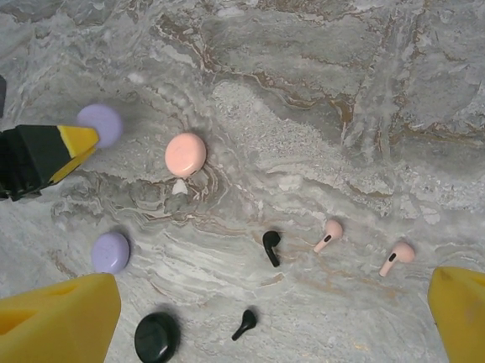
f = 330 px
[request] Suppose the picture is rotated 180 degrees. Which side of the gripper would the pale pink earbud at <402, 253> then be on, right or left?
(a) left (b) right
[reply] a
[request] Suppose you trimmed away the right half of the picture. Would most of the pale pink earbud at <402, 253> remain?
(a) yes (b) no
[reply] b
